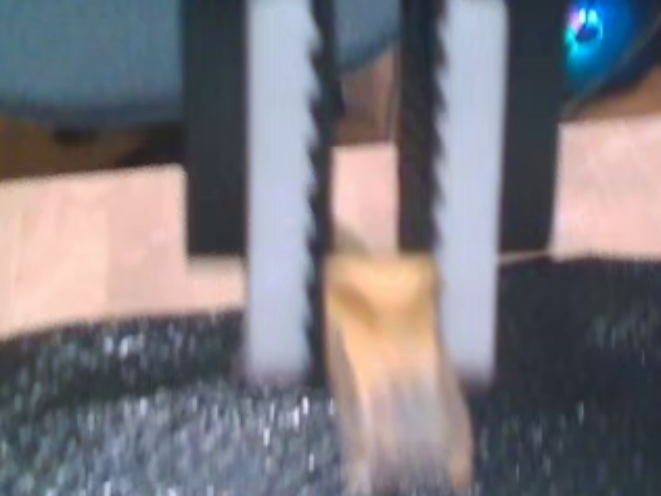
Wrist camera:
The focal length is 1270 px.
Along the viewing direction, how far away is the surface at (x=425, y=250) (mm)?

165mm

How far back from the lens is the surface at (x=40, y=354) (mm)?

503mm

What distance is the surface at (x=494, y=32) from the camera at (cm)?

15.9cm

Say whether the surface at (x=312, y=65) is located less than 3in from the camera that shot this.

no

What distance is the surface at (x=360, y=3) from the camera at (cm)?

126.6cm

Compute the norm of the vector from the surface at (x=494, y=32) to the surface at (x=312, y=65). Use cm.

2.4cm

